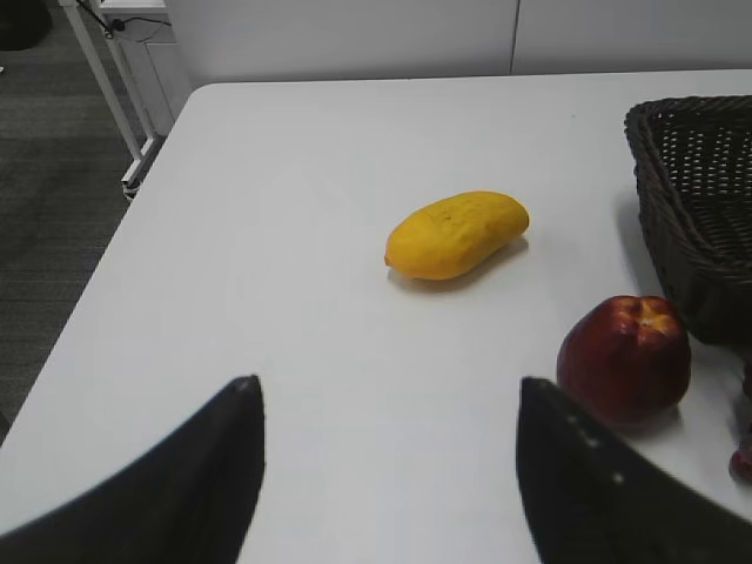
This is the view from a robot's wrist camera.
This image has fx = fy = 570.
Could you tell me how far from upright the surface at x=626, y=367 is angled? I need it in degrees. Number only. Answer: 26
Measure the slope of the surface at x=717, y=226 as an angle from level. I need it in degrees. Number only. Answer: 2
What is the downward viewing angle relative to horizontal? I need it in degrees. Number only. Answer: 48
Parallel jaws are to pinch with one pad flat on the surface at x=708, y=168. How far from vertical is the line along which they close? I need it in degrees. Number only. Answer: 75
